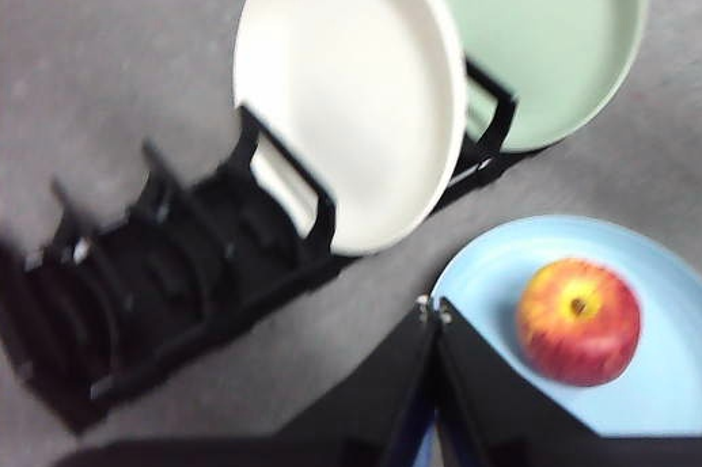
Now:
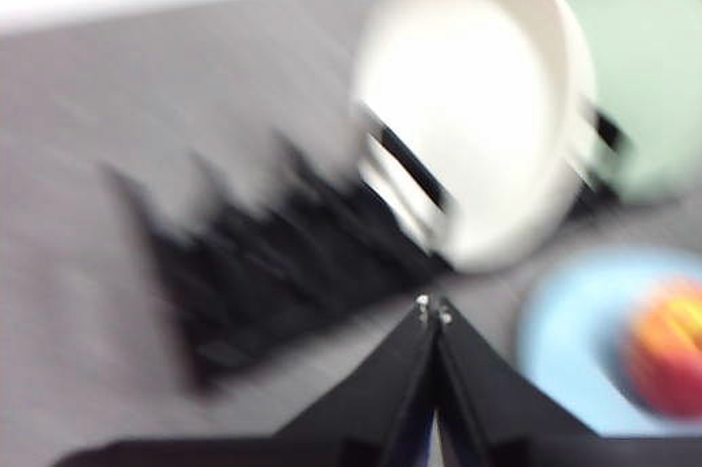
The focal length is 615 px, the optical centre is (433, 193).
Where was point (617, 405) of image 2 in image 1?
hidden
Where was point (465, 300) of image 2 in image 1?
[363, 285]
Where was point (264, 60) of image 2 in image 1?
[110, 16]
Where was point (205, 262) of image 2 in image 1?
[75, 293]
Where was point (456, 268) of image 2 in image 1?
[350, 258]
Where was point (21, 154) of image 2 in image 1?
out of view
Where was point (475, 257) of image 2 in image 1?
[367, 249]
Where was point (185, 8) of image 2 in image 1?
out of view
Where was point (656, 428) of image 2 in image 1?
[552, 392]
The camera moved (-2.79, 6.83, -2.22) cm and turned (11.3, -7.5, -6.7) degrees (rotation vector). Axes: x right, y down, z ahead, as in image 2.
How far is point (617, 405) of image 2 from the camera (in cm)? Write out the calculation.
Match in image 1: hidden, so can't triangulate
Estimated depth ≈ 37.1 cm
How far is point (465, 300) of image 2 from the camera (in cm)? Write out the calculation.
Match in image 1: (363, 285)
Lens distortion: small
Corrected for the turn = (363, 285) rotated by (-11.3, 7.5, 6.7) degrees = (424, 409)
Disparity in y = 409 − 300 = 109 px
Pixels from centre = 409 − 193 = 216 px
Depth = (focal length × move down − pixels from centre × move ahead) ÷ disparity = (615 × 6.83 − 216 × (-2.22)) ÷ 109 = (4200.45 − (-479.52)) ÷ 109 = 4679.97 ÷ 109 = 42.9 cm
